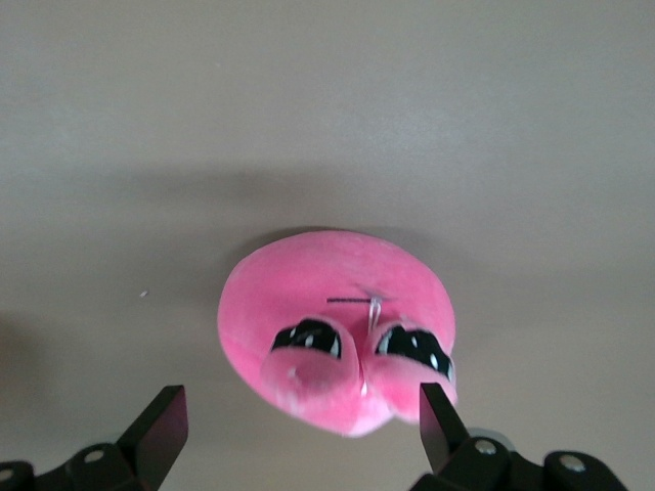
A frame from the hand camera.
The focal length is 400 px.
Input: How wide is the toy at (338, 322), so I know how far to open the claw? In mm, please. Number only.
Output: 181
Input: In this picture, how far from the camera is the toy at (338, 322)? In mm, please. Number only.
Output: 241
